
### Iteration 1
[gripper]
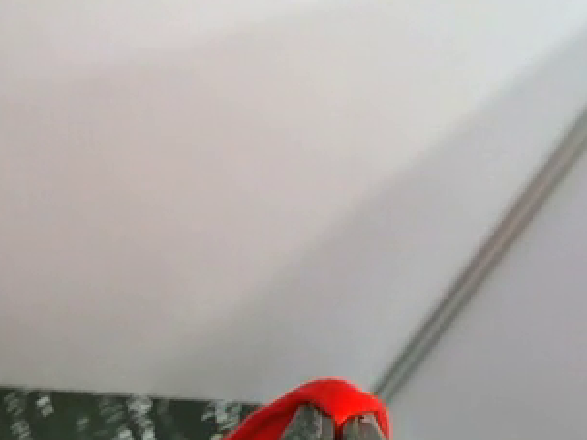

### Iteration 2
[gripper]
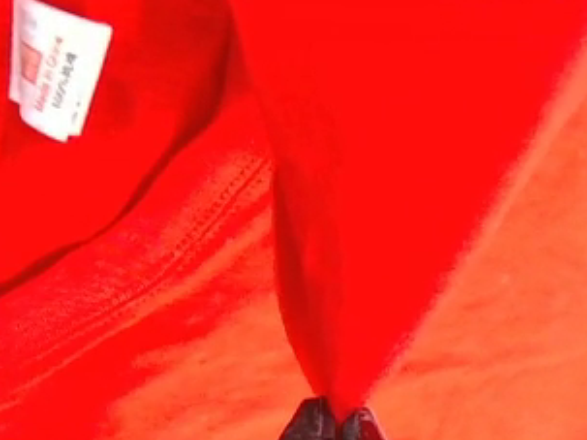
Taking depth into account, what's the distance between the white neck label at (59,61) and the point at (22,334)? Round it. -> 7 centimeters
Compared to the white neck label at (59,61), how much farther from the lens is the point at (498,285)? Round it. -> 12 centimeters
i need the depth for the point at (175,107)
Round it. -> 21 centimeters
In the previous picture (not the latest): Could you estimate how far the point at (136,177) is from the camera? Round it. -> 84 centimeters
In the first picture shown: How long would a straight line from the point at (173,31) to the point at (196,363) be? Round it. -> 48 centimeters
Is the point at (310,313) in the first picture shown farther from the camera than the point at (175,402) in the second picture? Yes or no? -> Yes
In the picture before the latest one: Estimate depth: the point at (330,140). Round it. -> 91 centimeters
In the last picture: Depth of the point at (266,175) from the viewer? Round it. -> 23 centimeters
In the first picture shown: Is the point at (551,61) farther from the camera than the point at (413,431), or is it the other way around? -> The point at (413,431)
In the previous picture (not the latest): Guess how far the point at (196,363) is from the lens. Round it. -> 106 centimeters
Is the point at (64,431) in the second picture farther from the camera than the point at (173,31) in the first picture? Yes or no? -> No
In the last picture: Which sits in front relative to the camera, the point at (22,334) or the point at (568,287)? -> The point at (22,334)
